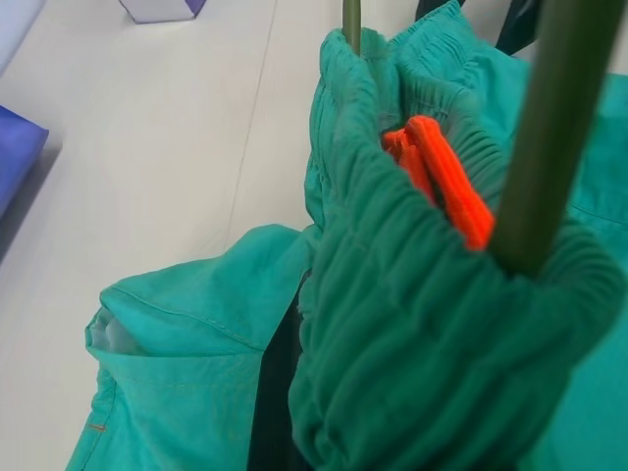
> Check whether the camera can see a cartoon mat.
no
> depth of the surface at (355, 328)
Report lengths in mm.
approximately 61 mm
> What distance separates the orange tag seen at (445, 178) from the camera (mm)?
approximately 66 mm
